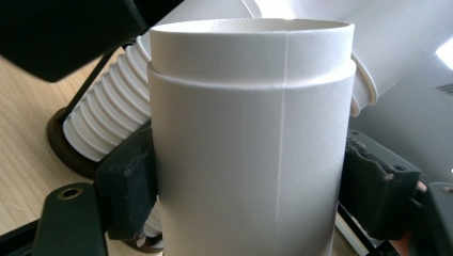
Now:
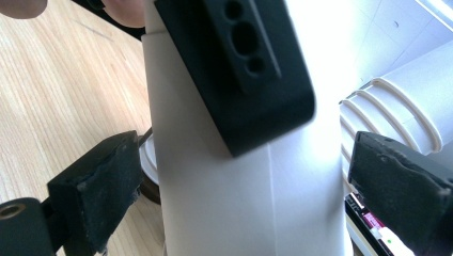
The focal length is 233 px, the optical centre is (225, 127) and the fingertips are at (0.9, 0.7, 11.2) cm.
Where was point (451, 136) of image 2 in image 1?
[386, 85]
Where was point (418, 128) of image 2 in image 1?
[356, 80]
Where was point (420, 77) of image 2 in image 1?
[359, 24]
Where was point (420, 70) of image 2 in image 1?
[360, 18]
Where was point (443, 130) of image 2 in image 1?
[379, 80]
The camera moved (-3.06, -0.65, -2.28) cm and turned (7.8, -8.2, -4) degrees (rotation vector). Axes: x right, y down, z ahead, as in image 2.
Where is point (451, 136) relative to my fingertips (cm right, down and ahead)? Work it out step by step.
Same point in image 1: (386, 85)
Lens distortion: small
With the camera's turn undone = (386, 85) rotated by (-7.8, 8.2, 4) degrees = (440, 128)
Shift in x = 440 − 451 = -11 px
Pixels from centre = 440 − 225 = 215 px
Depth = (focal length × move right − pixels from centre × move ahead) / shift = (233 × (-3.06) − 215 × (-2.28)) / (-11) = (-712.98 − (-490.2)) / (-11) = -222.78 / (-11) = 20.3 cm
Right of the camera ≈ 19.9 cm
Down from the camera ≈ 0.7 cm
Offset = (right, down, depth) − fingertips = (19.9, 0.7, 20.3) − (0.9, 0.7, 11.2) = (19.0, 0.0, 9.1) cm
Is that point where the fingertips would close? no
